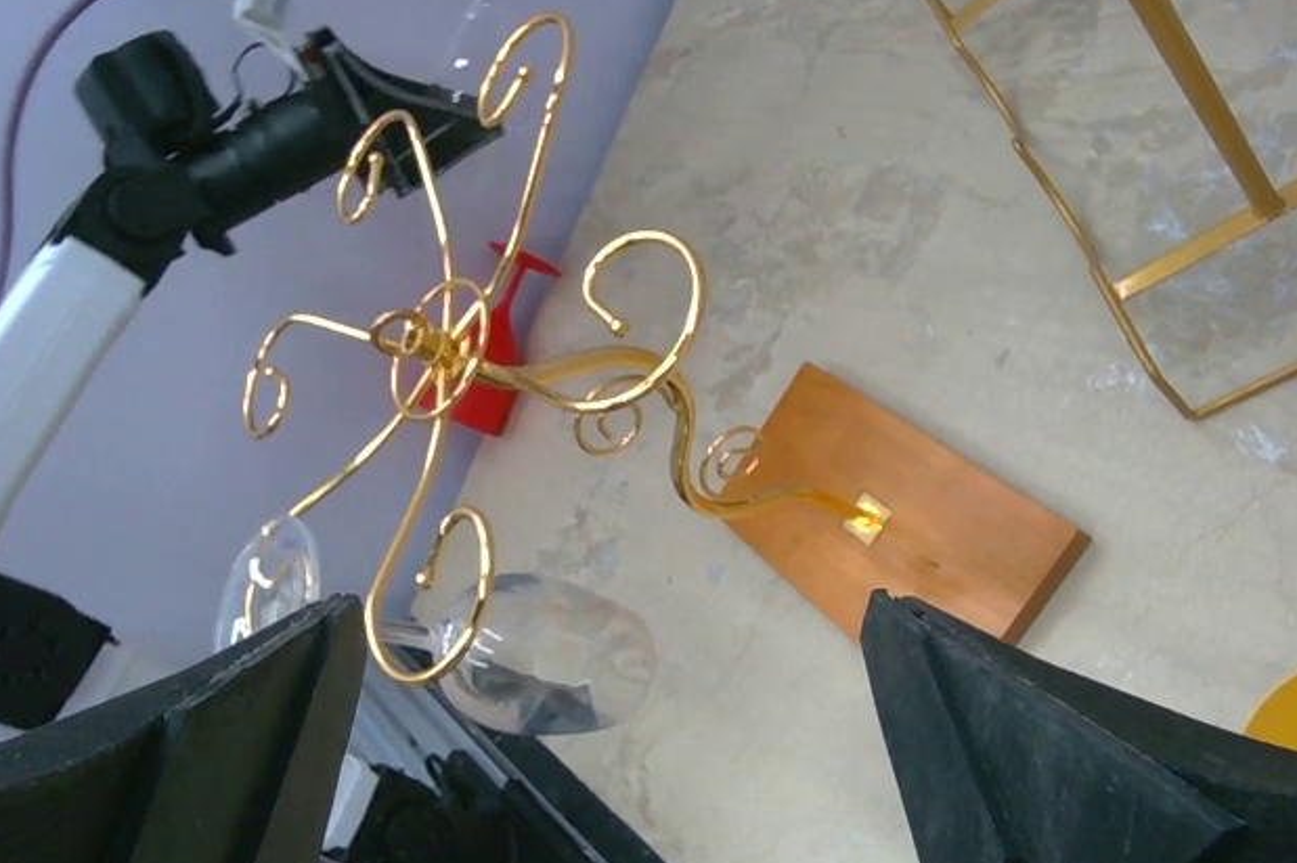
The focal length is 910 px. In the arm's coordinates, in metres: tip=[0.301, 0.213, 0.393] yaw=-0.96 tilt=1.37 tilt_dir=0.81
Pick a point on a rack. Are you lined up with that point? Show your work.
Rack: pixel (447, 336)
Going straight down, the gripper lands at: (1234, 767)
Error right in the image ~ -0.143 m
Error up in the image ~ 0.137 m
Image right, in the arm's axes = (cos(yaw), sin(yaw)) = (cos(-0.96), sin(-0.96)) = (0.574, -0.819)
Image up, in the arm's axes = (-sin(yaw), cos(yaw)) = (0.819, 0.574)
Move = error right * image right + error up * image up = -0.143 * (0.574, -0.819) + 0.137 * (0.819, 0.574) = (0.030, 0.196) m
Goal = tip + move = (0.301, 0.213) + (0.030, 0.196) = (0.331, 0.409) m
Length of the move = sqrt(0.030**2 + 0.196**2) = 0.198 m
Lined up (within 0.02 m)? 0.198 >= 0.02, so no
